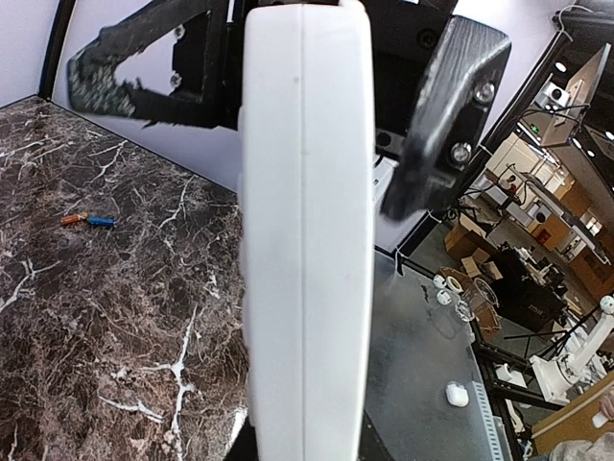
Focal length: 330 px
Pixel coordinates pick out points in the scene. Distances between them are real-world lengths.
the spot at pixel (398, 412) to the spot at pixel (109, 255) dist = 484 mm.
distance from the spot at pixel (535, 292) to the spot at pixel (200, 316) = 3643 mm.
deeper of the spot at pixel (373, 279) and the spot at pixel (177, 110) = The spot at pixel (373, 279).
Euclidean distance the spot at pixel (177, 110) to the spot at pixel (59, 34) = 807 mm.
measured depth of the spot at pixel (200, 316) = 414 mm.
